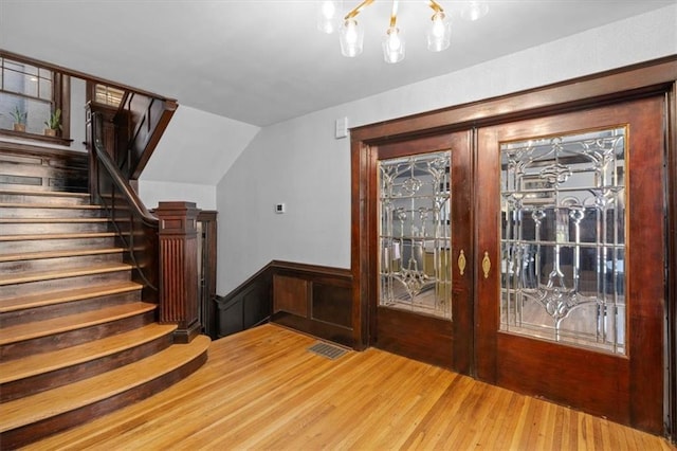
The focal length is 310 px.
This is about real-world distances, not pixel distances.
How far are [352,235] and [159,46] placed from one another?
2.06 meters

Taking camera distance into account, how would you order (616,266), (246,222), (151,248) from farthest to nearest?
(246,222) > (151,248) > (616,266)

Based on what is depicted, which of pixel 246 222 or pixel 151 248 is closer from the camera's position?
pixel 151 248

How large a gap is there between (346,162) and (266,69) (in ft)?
3.54

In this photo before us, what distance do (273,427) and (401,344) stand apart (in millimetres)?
1359

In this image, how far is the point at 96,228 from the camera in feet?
11.0

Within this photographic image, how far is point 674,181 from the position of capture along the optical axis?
172cm

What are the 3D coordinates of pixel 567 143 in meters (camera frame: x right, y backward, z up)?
(1.54, -2.09, 0.55)

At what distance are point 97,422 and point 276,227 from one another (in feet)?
7.51

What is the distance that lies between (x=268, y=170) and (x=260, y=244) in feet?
2.99

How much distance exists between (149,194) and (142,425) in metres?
2.89

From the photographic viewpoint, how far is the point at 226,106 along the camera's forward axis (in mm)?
3203

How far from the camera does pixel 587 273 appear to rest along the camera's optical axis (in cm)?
203

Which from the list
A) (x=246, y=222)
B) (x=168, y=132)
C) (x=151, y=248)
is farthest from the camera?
(x=246, y=222)

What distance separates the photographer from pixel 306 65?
2.32 m

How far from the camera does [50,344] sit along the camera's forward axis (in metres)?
2.08

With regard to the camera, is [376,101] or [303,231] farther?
[303,231]

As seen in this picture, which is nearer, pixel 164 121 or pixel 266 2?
pixel 266 2

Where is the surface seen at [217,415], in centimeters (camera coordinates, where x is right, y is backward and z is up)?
(-76, -195, -119)

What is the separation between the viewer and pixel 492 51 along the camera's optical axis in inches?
84.0

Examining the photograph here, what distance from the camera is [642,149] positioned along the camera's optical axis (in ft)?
6.06

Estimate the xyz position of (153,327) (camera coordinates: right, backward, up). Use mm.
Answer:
(-1505, -2539, -832)

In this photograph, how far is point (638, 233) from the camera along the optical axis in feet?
6.09
